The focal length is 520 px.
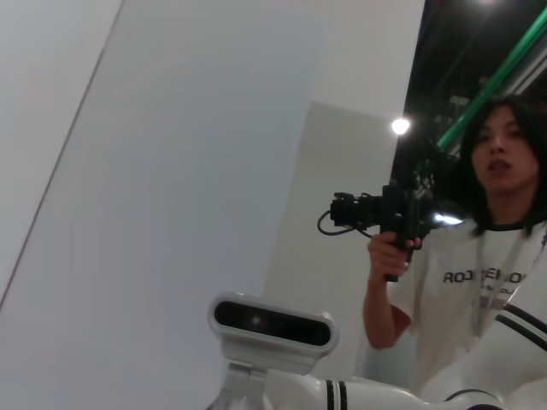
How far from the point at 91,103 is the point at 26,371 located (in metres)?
0.436

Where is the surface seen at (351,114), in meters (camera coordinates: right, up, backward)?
(0.326, 0.364, -2.026)

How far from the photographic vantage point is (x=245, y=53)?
0.967 metres

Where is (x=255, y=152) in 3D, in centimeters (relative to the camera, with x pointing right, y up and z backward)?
(-2.2, 9.7, -91.4)

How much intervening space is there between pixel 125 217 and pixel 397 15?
175.9cm

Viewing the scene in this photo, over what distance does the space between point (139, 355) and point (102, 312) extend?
8.8 cm

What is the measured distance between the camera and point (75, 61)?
83.4 cm

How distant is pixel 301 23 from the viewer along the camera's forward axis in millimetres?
1007

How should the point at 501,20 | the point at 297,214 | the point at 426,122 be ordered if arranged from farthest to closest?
1. the point at 426,122
2. the point at 501,20
3. the point at 297,214

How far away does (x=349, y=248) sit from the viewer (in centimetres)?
183.8

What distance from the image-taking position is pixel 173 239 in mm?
848

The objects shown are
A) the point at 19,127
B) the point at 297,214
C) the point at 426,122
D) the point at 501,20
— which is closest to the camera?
the point at 19,127

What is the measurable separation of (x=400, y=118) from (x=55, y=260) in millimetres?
1546

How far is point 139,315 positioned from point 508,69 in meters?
3.063

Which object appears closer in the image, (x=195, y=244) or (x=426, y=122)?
(x=195, y=244)

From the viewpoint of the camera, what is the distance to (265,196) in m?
0.894

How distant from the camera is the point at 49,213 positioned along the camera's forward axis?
829 mm

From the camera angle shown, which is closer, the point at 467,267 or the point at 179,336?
the point at 179,336

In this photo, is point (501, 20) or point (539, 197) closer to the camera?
point (539, 197)

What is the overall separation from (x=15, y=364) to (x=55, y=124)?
36.6 cm

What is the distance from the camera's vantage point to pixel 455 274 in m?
1.110

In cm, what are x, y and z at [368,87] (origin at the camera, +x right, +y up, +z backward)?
(40.0, 47.6, -207.1)

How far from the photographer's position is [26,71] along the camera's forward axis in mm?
713
